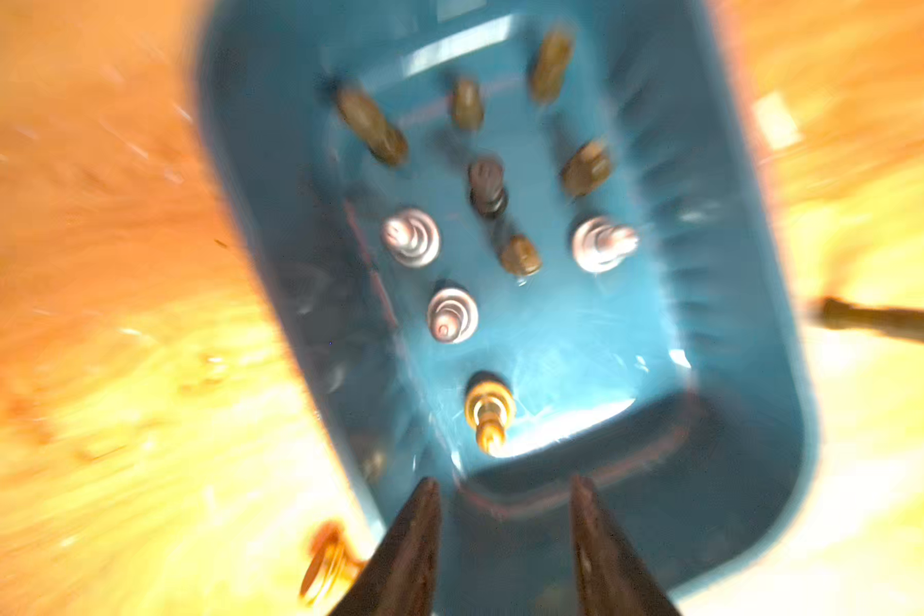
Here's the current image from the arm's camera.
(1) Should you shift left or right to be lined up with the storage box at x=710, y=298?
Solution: right
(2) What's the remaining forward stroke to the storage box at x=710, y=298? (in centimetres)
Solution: 7.8 centimeters
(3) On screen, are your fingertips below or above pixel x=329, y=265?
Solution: below
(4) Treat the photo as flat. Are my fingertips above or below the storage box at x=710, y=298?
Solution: below
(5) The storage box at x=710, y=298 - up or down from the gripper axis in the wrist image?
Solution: up
